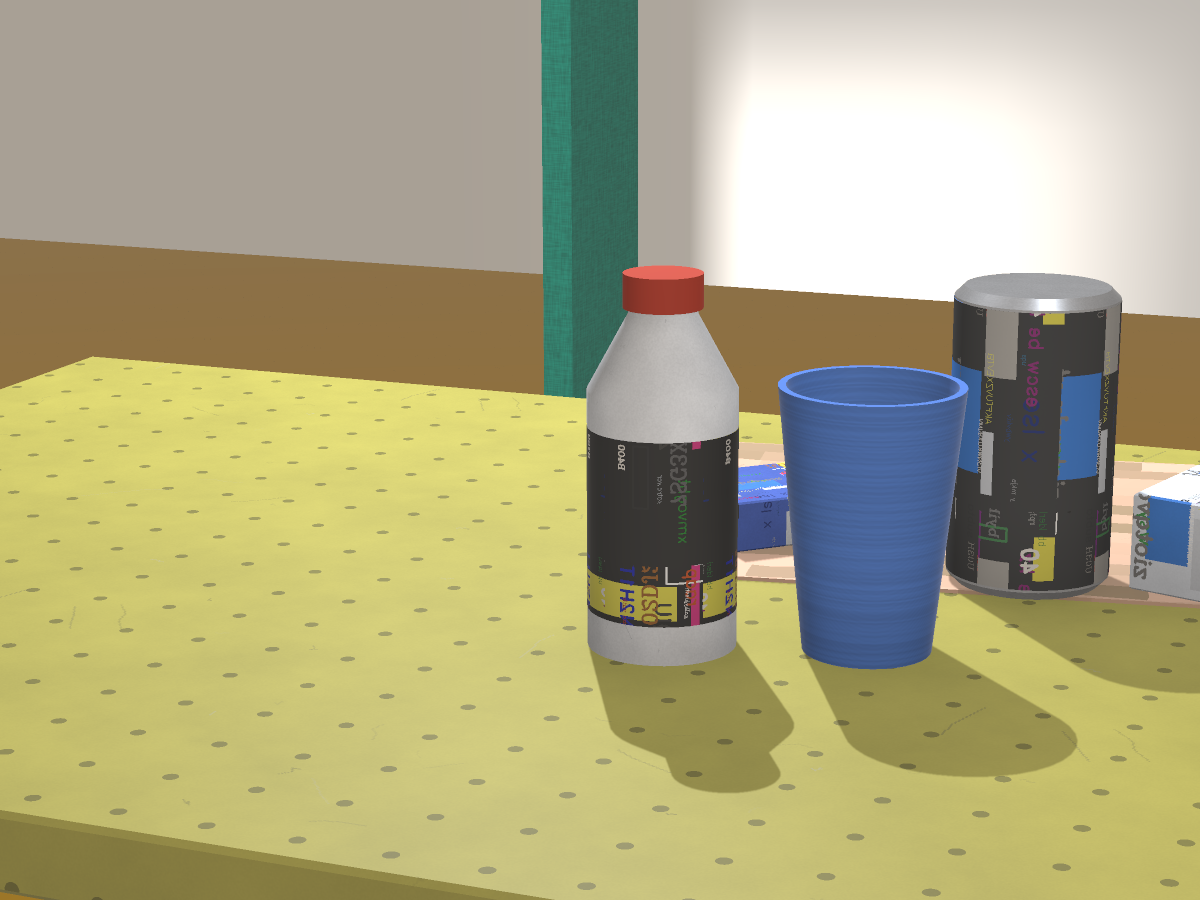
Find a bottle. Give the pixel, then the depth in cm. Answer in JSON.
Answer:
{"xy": [662, 481], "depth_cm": 91.2}

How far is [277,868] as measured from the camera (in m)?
0.759

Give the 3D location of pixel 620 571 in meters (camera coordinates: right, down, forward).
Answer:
(0.008, 0.045, 0.925)

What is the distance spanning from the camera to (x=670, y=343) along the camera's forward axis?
911mm

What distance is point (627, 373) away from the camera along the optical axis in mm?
912

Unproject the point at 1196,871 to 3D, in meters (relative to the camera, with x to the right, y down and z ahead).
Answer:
(0.178, 0.126, 0.747)

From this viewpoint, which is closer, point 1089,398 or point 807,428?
point 807,428

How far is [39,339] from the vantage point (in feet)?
17.422

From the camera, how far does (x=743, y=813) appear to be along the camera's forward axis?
791mm

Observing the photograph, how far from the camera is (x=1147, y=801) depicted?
0.800m

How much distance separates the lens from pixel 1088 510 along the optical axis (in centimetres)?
99.5

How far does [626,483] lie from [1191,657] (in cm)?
22.2

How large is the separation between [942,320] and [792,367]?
0.603m

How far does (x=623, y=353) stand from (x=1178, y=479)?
25.8 cm

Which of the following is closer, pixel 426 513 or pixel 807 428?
pixel 807 428

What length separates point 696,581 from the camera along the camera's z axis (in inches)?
36.37

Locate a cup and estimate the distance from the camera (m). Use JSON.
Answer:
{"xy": [870, 507], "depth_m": 0.903}

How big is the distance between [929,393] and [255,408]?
0.499 m
